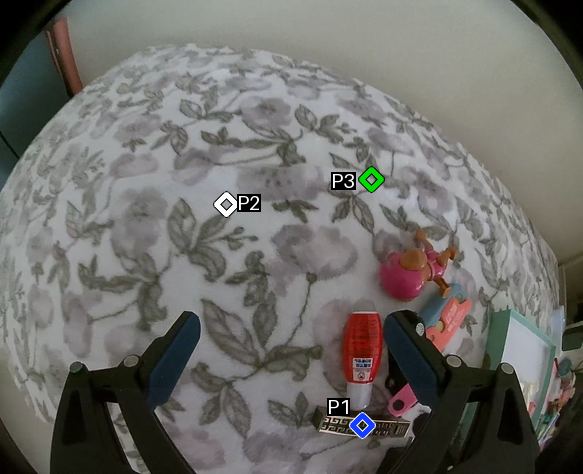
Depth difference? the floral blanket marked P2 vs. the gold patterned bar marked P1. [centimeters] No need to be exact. In this image, the floral blanket marked P2 is behind the gold patterned bar marked P1 by roughly 6 cm.
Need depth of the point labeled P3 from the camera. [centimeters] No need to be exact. The range from the camera to the point labeled P3 is 19 cm.
